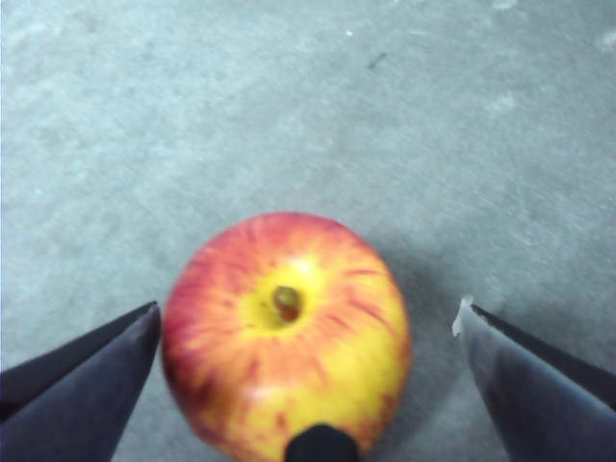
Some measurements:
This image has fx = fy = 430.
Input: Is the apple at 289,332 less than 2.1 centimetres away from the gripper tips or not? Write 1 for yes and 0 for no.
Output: 0
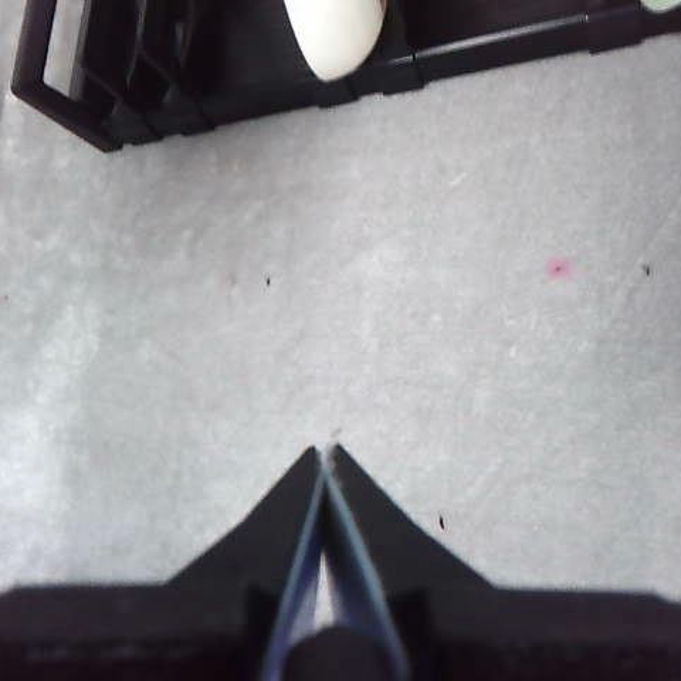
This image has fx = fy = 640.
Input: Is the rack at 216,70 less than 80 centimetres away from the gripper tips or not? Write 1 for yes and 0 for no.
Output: 1
